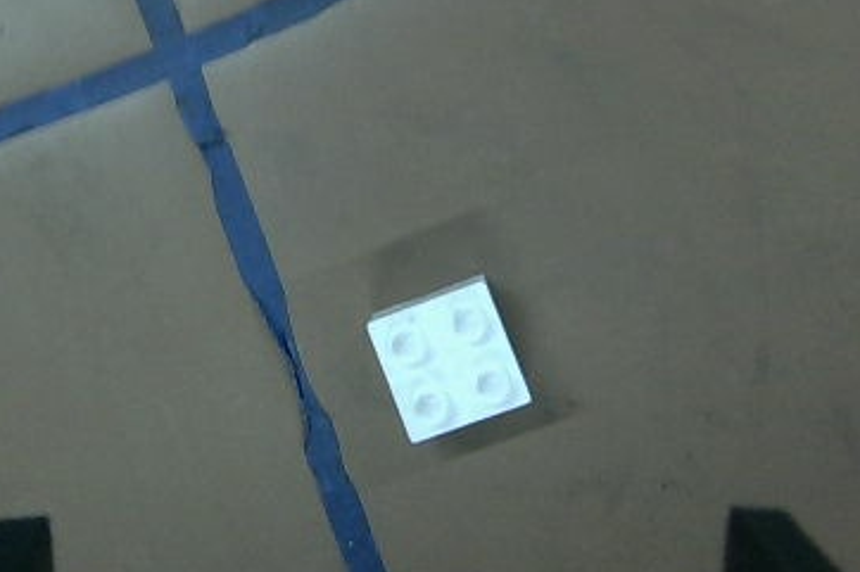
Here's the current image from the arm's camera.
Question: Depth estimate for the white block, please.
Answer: The white block sits about 27.2 centimetres away.

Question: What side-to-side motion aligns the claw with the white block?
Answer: From here, 2.3 centimetres right.

